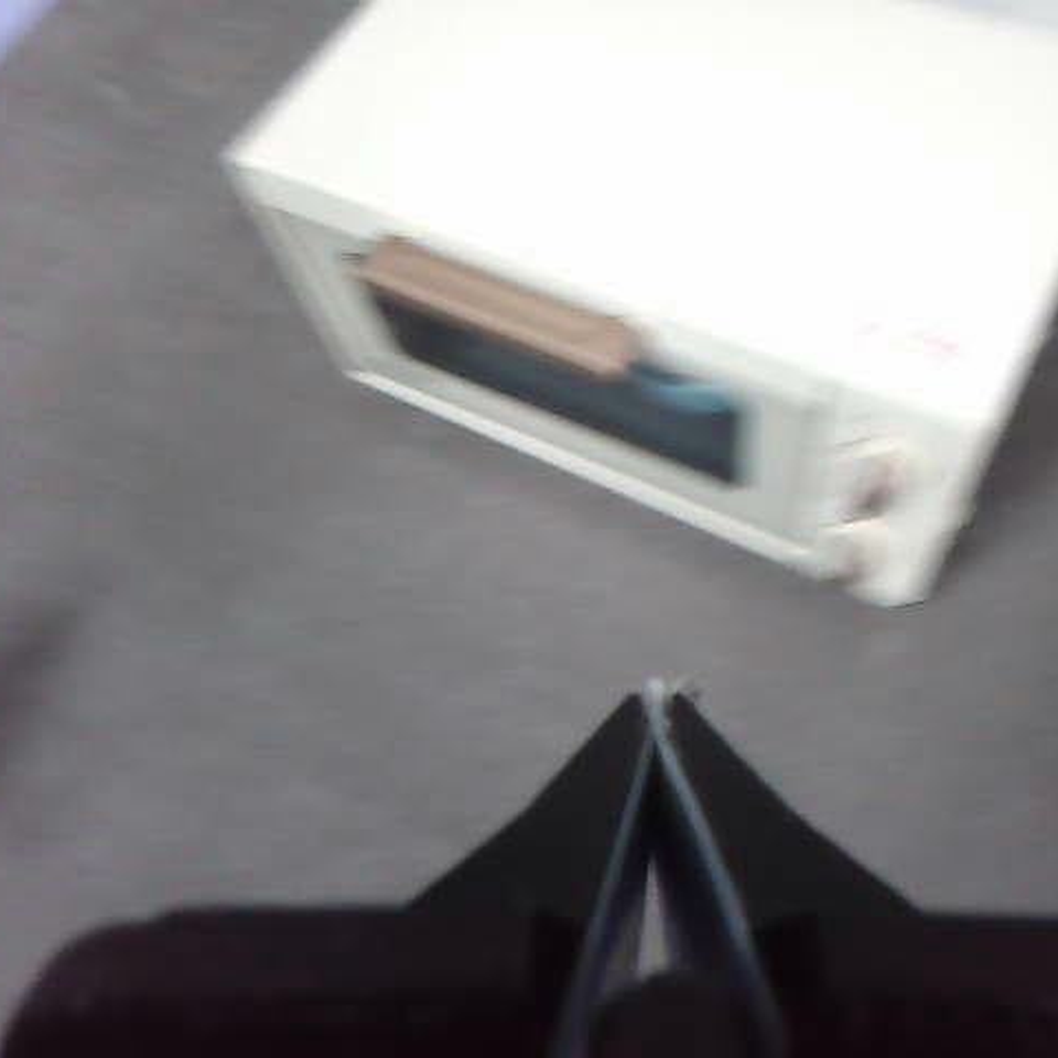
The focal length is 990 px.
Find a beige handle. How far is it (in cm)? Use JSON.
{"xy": [594, 342], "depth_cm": 40.2}
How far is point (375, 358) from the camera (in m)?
0.57
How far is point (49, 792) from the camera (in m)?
0.53
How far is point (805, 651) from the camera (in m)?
0.54
